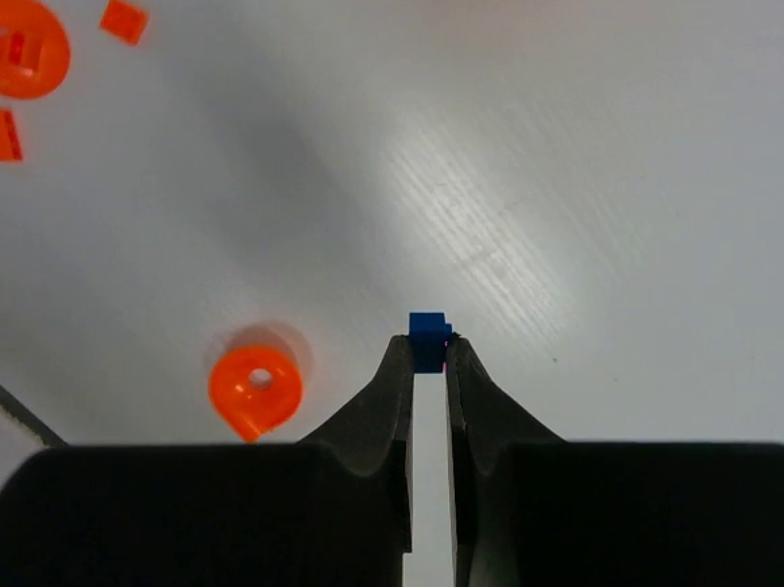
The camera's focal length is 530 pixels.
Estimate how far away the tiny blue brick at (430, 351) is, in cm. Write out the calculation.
Physical span ≈ 1.6 cm
Endpoints: (430, 313), (430, 373)
Span in the image = 373 - 313 = 60 px
Depth = focal length * physical span / span in the image = 530 * 1.6 / 60 = 14.1 cm
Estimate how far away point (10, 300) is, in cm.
26.5
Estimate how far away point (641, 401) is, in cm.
32.5
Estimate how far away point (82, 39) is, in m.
0.243
